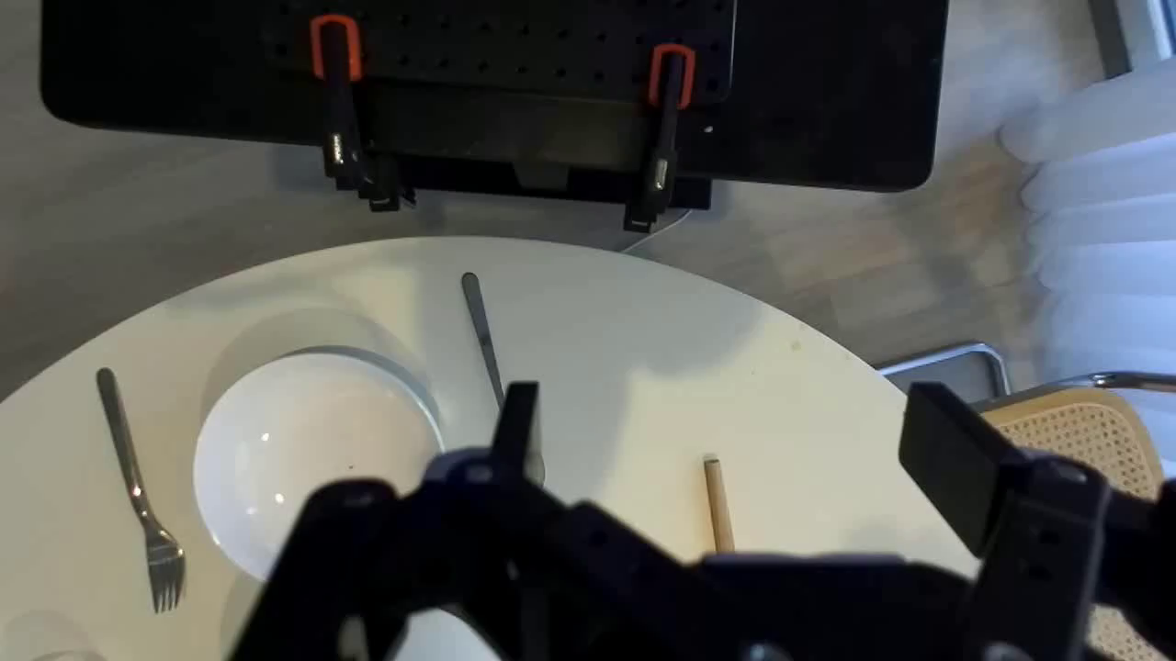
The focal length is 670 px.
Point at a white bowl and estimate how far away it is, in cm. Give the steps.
Location: (320, 420)
Opposite edges: (199, 510), (411, 383)
Apparent span = √((411 − 199)² + (510 − 383)²) = 247 px
Physical span ≈ 18.0 cm
Depth = focal length × physical span / apparent span = 670 × 18.0 / 247 = 48.8 cm
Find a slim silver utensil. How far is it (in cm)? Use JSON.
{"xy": [475, 310], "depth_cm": 53.8}
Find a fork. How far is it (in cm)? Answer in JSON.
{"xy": [165, 554], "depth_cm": 53.5}
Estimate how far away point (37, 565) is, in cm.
53.2
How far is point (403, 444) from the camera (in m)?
0.53
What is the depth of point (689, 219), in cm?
133.0
